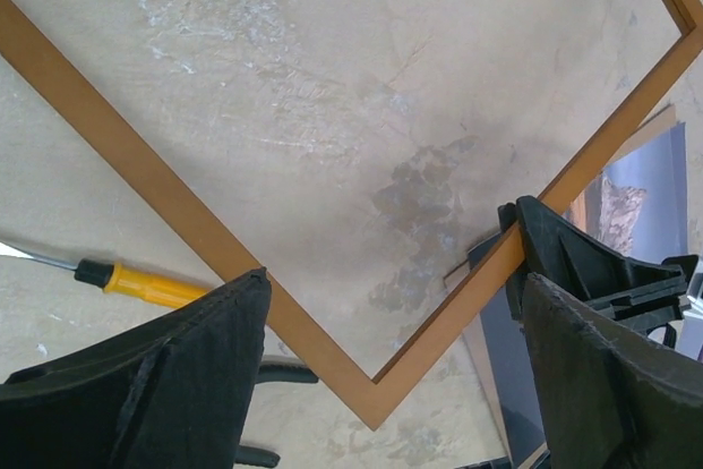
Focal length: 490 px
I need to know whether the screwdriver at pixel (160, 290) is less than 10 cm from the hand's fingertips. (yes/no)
No.
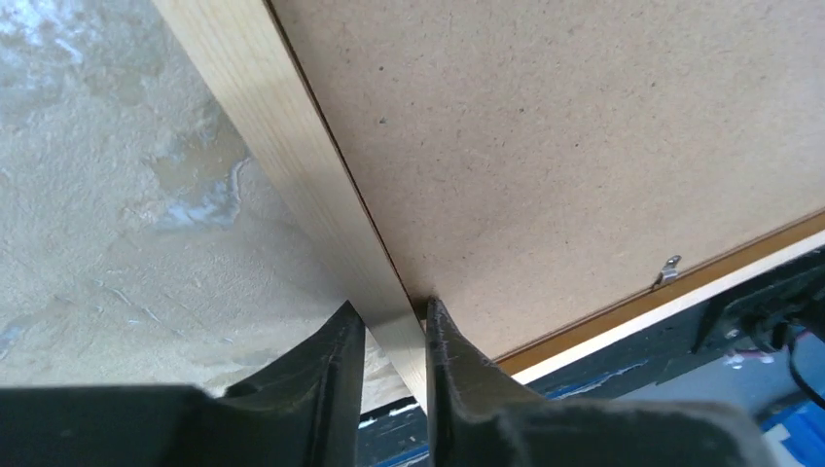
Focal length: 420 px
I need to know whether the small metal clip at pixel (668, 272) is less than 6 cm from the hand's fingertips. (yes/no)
No.
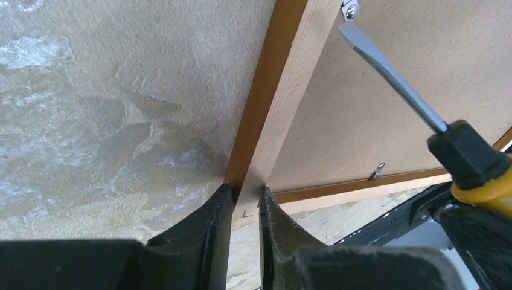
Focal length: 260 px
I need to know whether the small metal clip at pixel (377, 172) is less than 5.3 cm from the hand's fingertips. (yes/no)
No.
